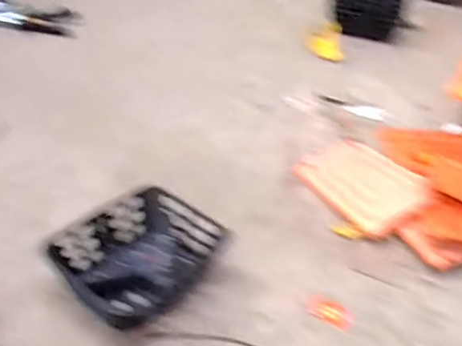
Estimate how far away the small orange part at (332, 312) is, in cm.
118.3
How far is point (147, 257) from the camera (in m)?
1.109
